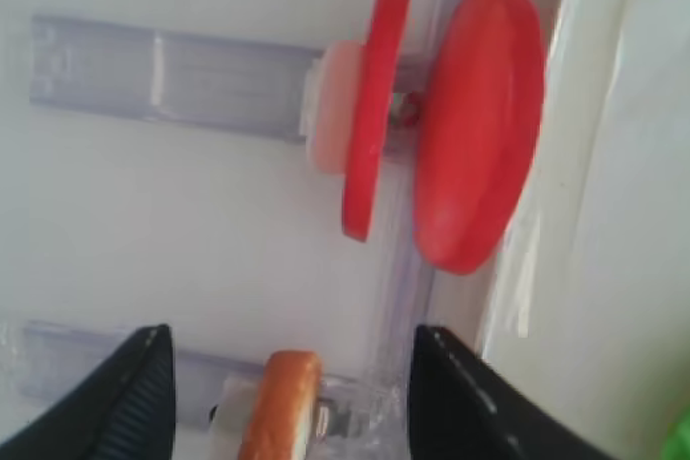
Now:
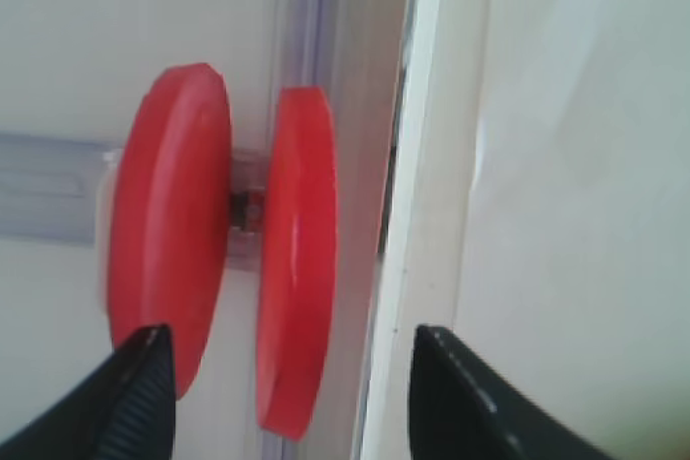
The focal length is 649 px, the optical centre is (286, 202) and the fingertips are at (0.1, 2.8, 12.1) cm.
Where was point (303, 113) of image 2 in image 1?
[511, 11]
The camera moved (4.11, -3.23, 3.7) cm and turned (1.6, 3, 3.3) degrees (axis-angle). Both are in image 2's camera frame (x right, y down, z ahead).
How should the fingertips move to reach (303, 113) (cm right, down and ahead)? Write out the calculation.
Match in image 1: (511, 11)
Lens distortion: small
With the camera's turn undone = (511, 11) rotated by (-1.6, -3, -3.3) degrees = (461, 22)
Parallax in x = 461 − 303 = 158 px
Pixels from centre = 461 − 286 = 175 px
Depth = (focal length × move right − pixels from centre × move ahead) / parallax = (649 × 4.11 − 175 × 3.7) / 158 = (2667.39 − 647.5) / 158 = 2019.89 / 158 = 12.8 cm
Right of the camera = (x − centre x) × depth / focal length = (303 − 286) × 12.8 / 649 = 0.3 cm
Down from the camera = (y − centre y) × depth / focal length = (113 − 202) × 12.8 / 649 = -1.8 cm
Offset = (right, down, depth) − fingertips = (0.3, -1.8, 12.8) − (0.1, 2.8, 12.1) = (0.2, -4.6, 0.7) cm
Between the fingers? no
